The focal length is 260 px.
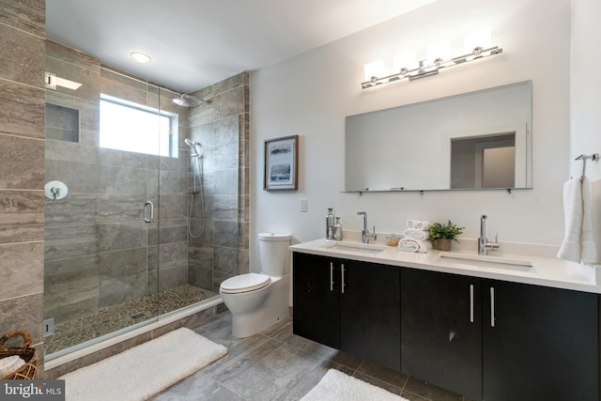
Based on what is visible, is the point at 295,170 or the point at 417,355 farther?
the point at 295,170

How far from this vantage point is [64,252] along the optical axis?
7.54 feet

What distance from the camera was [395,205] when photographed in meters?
2.01

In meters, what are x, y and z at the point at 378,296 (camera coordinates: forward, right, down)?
(1.58, 0.48, 0.58)

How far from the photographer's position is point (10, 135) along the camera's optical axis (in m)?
1.42

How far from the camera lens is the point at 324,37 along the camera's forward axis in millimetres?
2258

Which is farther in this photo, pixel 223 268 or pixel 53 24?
pixel 223 268

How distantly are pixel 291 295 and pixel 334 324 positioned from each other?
916 mm

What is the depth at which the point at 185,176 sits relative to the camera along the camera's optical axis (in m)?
3.20

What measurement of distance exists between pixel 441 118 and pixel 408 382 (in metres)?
1.76

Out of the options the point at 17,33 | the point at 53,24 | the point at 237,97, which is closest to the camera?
the point at 17,33

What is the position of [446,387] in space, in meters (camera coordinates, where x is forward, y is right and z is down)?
(1.38, 0.78, 0.99)

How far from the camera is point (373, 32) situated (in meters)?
2.11

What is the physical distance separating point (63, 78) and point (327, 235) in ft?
8.66

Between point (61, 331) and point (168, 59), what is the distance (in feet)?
8.53

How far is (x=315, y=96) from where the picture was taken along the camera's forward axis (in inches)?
95.6

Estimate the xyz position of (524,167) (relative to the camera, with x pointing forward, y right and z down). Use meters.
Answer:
(1.57, 1.36, -0.20)

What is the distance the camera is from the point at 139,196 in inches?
109

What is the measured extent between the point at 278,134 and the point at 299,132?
10.2 inches

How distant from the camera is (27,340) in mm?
1391

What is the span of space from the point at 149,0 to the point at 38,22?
680mm

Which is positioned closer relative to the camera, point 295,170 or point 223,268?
point 295,170

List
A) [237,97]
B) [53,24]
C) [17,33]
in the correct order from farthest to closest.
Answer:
1. [237,97]
2. [53,24]
3. [17,33]
